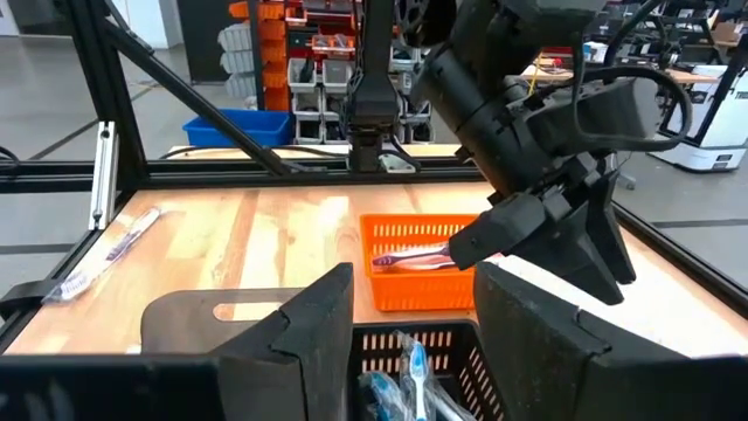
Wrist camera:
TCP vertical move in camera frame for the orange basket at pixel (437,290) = Down
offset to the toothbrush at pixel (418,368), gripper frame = 0.8 in to the right, 5.9 in down, 4.8 in forward
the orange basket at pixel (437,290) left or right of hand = Right
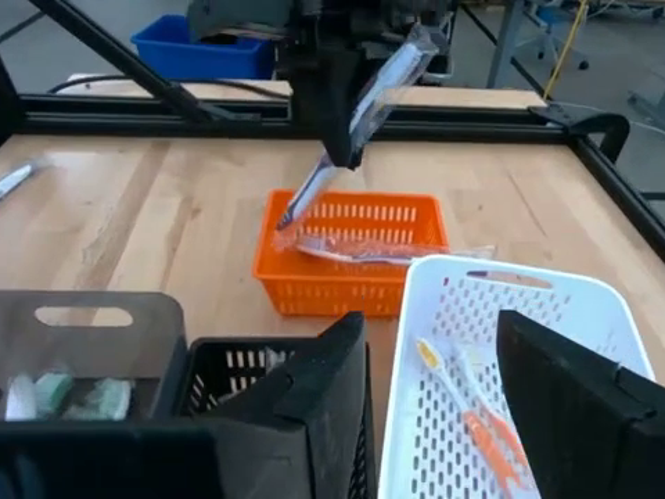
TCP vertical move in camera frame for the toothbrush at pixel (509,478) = Down
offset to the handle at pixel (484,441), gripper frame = 2.2 in to the right, 6.6 in down, 5.5 in forward
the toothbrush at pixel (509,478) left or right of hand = Right
